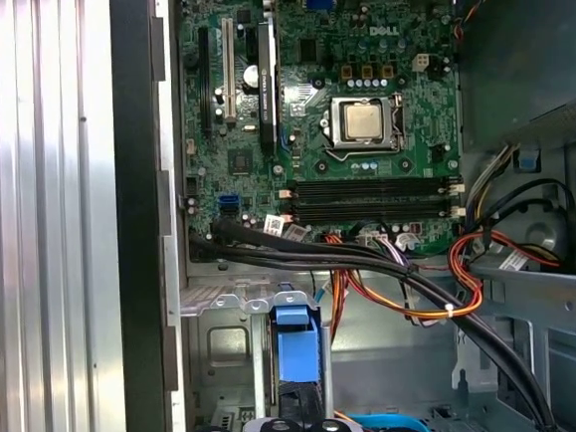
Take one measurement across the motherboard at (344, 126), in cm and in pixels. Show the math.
Actual span ≈ 24.2 cm
Opposite edges: (185, 126), (457, 126)
Span in pixels = 457 - 185 = 272 px
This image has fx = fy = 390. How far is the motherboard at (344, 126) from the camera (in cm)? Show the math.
Distance = focal length × actual span / span in pixels = 390 × 24.2 / 272 = 34.7 cm
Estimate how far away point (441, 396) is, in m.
0.364
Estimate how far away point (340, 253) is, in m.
0.285
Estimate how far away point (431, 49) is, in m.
0.351
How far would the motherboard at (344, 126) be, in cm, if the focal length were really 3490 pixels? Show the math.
Distance = focal length × actual span / span in pixels = 3490 × 24.2 / 272 = 310.5 cm
